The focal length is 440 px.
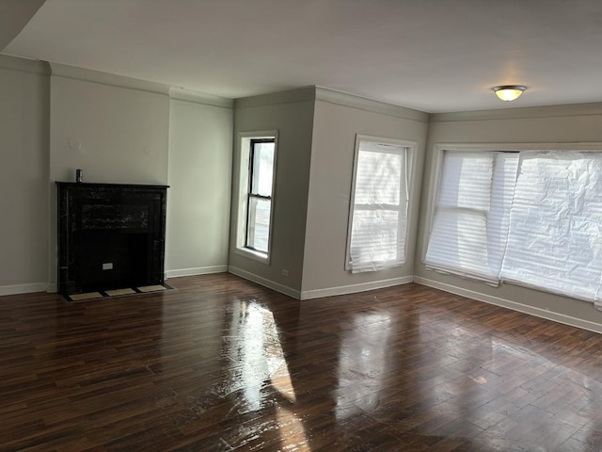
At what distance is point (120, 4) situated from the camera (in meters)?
2.80

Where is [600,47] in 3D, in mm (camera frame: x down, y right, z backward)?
(-1209, 2033, -3004)

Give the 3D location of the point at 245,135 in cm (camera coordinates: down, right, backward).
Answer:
(-128, -78, -625)

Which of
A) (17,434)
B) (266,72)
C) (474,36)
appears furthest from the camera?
(266,72)

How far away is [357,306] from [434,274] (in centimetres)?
180

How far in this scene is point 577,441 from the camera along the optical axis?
2824mm

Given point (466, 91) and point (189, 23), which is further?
point (466, 91)

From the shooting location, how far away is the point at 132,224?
17.9ft

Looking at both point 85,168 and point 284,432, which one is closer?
point 284,432

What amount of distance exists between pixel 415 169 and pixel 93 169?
4327 millimetres

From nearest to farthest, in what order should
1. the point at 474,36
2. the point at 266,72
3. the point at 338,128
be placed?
1. the point at 474,36
2. the point at 266,72
3. the point at 338,128

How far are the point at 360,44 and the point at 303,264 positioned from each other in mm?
2800

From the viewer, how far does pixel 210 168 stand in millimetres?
6355

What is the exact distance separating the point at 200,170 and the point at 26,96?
87.7 inches

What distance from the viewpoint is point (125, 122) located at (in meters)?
5.41

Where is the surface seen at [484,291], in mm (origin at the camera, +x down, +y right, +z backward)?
(884, 2487, -5988)

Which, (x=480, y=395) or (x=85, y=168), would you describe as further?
(x=85, y=168)

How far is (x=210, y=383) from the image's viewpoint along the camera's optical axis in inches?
127

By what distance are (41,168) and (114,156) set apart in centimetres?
78

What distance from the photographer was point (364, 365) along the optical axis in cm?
374

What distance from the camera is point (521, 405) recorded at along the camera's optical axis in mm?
3238

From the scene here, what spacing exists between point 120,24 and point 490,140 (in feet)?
15.2

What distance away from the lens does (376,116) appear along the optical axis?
581 centimetres
